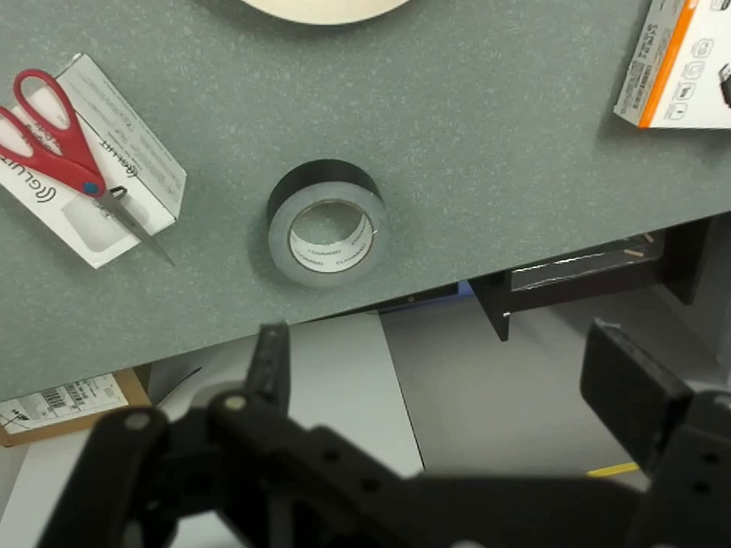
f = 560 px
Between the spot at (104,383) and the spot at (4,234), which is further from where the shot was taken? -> the spot at (104,383)
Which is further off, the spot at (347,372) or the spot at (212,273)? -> the spot at (347,372)
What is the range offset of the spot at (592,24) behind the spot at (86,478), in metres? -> ~0.408 meters
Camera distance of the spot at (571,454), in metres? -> ~0.888 meters
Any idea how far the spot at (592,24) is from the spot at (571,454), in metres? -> ~0.640 meters
